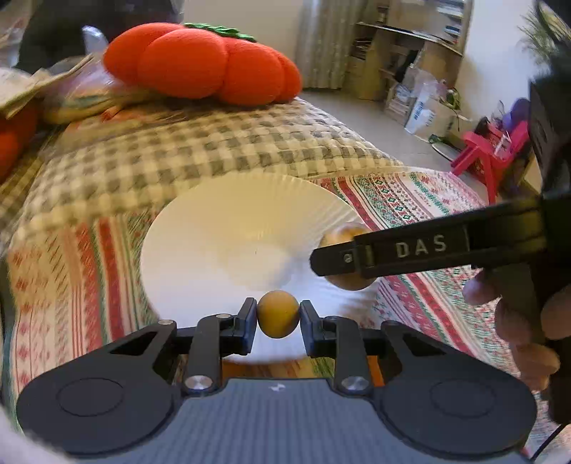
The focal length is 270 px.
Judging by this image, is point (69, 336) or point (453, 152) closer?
point (69, 336)

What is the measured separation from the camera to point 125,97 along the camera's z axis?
1.189 ft

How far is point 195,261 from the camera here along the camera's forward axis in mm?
241

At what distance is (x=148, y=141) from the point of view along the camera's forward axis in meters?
0.301

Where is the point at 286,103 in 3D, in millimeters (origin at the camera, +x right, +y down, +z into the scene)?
(16, -260, 444)

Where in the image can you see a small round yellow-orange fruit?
(278, 314)

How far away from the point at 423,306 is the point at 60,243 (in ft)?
1.338

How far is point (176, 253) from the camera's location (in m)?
0.234

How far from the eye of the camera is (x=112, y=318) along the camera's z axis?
211 mm

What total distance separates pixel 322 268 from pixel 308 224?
0.485 feet

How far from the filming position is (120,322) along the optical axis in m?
0.210

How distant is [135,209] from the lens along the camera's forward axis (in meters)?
0.262

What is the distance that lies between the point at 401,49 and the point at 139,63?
7.509 feet

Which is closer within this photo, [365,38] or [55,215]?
[55,215]

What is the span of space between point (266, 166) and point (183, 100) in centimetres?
22.5

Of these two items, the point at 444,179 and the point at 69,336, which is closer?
the point at 69,336

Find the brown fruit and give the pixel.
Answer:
[348,282]

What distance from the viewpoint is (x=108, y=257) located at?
0.818ft

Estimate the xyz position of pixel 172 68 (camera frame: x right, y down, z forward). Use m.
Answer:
(-0.142, -0.238, 0.282)
